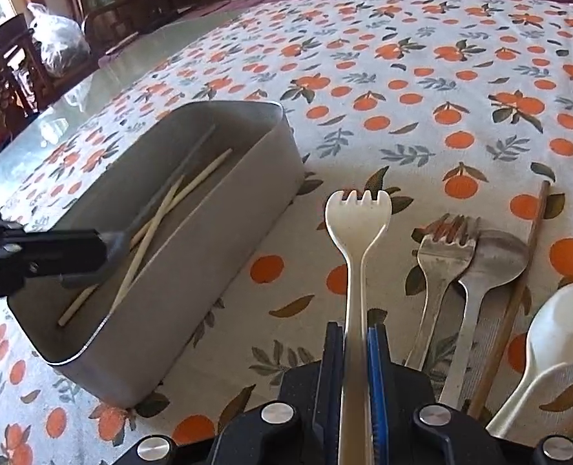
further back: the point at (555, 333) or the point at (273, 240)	point at (273, 240)
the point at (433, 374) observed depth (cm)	15.7
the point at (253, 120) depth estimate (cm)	28.1
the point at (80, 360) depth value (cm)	15.7
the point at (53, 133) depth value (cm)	60.8
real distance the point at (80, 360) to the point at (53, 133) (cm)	60.2
